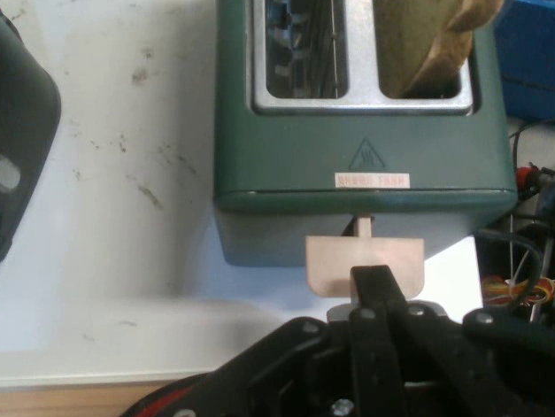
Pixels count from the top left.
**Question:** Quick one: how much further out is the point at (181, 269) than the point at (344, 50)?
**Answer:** roughly 4.8 inches

